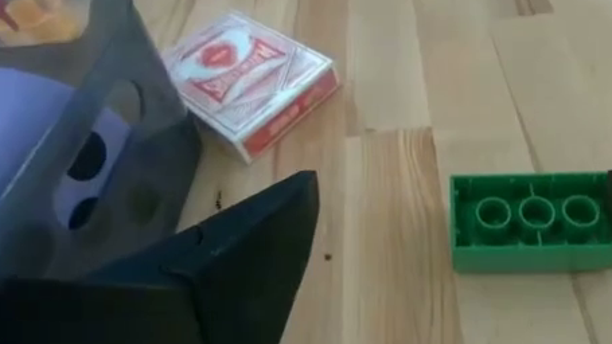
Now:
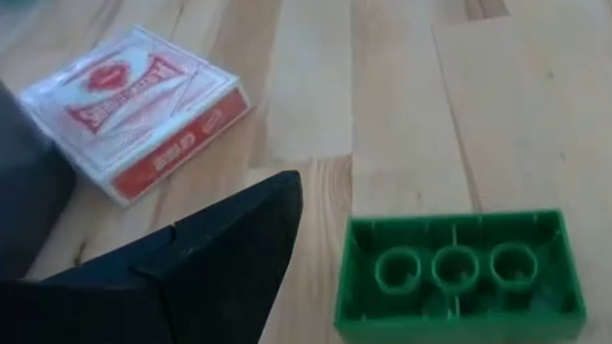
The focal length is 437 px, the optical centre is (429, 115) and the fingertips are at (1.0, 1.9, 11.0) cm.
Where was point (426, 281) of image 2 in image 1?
[514, 221]
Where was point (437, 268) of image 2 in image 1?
[522, 212]
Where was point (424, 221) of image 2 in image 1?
[510, 178]
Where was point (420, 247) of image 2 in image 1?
[508, 197]
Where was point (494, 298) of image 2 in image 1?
[565, 235]
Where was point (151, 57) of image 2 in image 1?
[252, 38]
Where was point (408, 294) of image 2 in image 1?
[502, 230]
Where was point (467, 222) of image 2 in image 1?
[542, 179]
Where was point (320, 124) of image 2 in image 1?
[401, 101]
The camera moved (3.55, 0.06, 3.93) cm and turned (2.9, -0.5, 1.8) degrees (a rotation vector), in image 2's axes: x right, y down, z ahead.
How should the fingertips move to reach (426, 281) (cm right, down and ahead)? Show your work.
In image 1: (514, 221)
Lens distortion: small
Without the rotation = (514, 221) rotated by (-2.9, 0.5, -1.8) degrees = (523, 242)
Parallax in x = 523 - 426 = 97 px
Pixels from centre = 523 - 429 = 94 px
Depth = (focal length × move right - pixels from centre × move ahead) / parallax = (437 × 3.55 - 94 × 3.93) / 97 = (1551.35 - 369.42) / 97 = 1181.93 / 97 = 12.2 cm
Right of the camera = (x - centre x) × depth / focal length = (426 - 429) × 12.2 / 437 = -0.1 cm
Down from the camera = (y - centre y) × depth / focal length = (281 - 115) × 12.2 / 437 = 4.6 cm
From the fingertips = (right, down, depth) - fingertips = (-0.1, 4.6, 12.2) - (1.0, 1.9, 11.0) = (-1.1, 2.7, 1.2) cm
Would closing now pinch that exact spot? no
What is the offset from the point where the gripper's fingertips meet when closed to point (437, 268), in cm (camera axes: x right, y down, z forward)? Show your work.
In image 1: (522, 212)
Lens distortion: small
Without the rotation = (522, 212) rotated by (-2.9, 0.5, -1.8) degrees = (531, 233)
Parallax in x = 531 - 437 = 94 px
Pixels from centre = 531 - 429 = 102 px
Depth = (focal length × move right - pixels from centre × move ahead) / parallax = (437 × 3.55 - 102 × 3.93) / 94 = (1551.35 - 400.86) / 94 = 1150.49 / 94 = 12.2 cm
Right of the camera = (x - centre x) × depth / focal length = (437 - 429) × 12.2 / 437 = 0.2 cm
Down from the camera = (y - centre y) × depth / focal length = (268 - 115) × 12.2 / 437 = 4.3 cm
From the fingertips = (right, down, depth) - fingertips = (0.2, 4.3, 12.2) - (1.0, 1.9, 11.0) = (-0.8, 2.4, 1.2) cm
Would closing now pinch that exact spot? no
